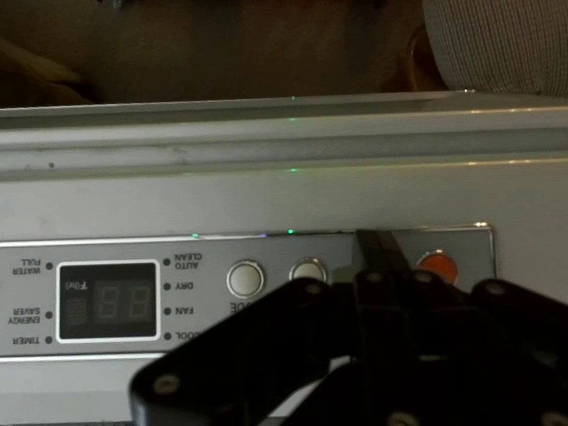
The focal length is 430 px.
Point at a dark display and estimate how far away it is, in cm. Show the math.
Location: (106, 294)
Edges: (59, 302), (155, 300)
Apparent span = √((155 - 59)² + (302 - 300)²) = 96 px
Real span ≈ 4.0 cm
Depth = focal length × real span / apparent span = 430 × 4.0 / 96 = 17.9 cm
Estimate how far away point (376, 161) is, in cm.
18.7
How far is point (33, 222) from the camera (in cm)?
18.2
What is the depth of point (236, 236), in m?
0.180
